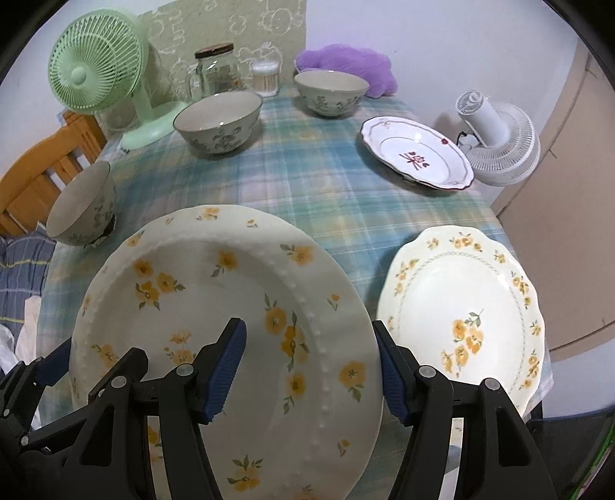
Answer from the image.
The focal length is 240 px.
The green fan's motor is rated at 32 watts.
(1) The scalloped yellow-flowered plate at pixel (461,312) is less than 30 centimetres from camera, true?
Solution: yes
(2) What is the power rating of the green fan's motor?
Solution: 32 watts
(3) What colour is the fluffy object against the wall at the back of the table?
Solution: Purple
(4) Depth check: which is nearer the camera, point (454,334) or the large yellow-flowered plate at pixel (251,282)? Answer in a sentence.
Solution: The nearer one is the large yellow-flowered plate at pixel (251,282).
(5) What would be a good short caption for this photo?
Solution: Gripper over a table of floral dishes
(6) Distance of the red-patterned plate at pixel (417,152) from the lens? Tell me briefly.
Solution: It's 31.7 centimetres away.
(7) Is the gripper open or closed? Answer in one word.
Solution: Open
